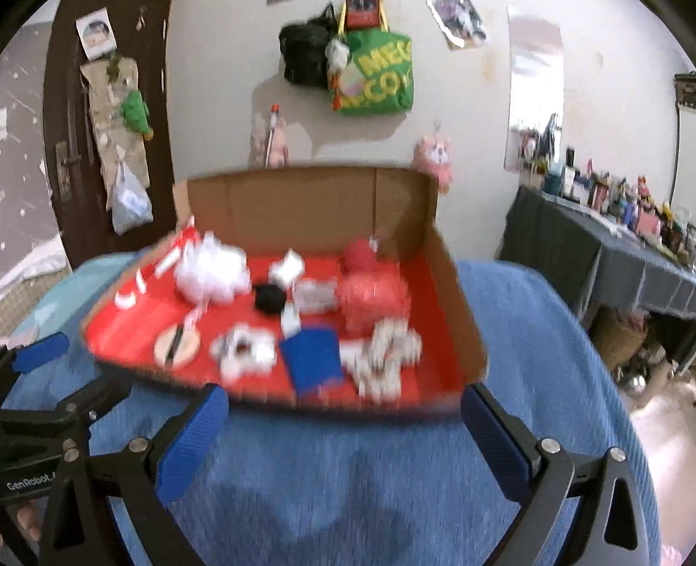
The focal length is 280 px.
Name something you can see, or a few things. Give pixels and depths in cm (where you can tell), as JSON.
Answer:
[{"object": "folded blue cloth", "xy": [313, 358], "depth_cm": 22.8}, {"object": "cream knitted rope", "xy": [386, 358]}]

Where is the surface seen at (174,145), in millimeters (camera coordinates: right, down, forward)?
(-967, -799, 1247)

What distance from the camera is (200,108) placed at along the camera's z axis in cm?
112.2

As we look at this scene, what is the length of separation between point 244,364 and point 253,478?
9.6 centimetres

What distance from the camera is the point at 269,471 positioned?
6.10 inches

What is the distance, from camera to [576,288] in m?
0.64

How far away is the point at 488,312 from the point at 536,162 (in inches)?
44.12

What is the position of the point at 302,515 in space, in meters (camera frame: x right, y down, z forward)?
(-0.028, 0.143, 0.129)

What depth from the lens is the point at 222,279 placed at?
290 mm

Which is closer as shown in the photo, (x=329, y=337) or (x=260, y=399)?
(x=260, y=399)

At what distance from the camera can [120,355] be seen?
21.4 centimetres

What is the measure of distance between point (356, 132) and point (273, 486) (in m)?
1.27

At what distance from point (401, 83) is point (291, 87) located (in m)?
0.50

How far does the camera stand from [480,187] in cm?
115.0

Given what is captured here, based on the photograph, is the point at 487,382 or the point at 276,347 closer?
the point at 487,382

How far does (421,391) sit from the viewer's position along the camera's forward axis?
205 millimetres

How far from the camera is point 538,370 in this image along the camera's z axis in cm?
22.5

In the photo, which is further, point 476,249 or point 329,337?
point 476,249
